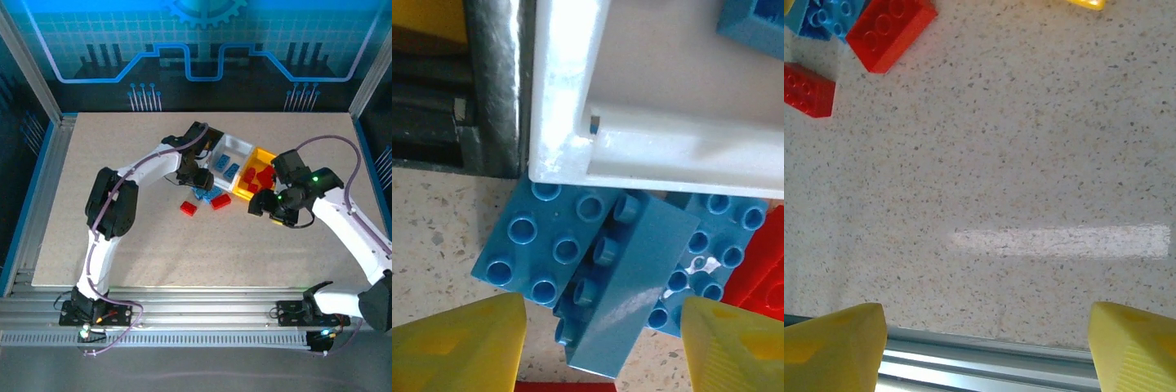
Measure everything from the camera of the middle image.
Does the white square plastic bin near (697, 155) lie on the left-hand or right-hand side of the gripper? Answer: right
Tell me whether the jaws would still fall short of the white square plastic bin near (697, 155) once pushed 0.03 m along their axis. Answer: no
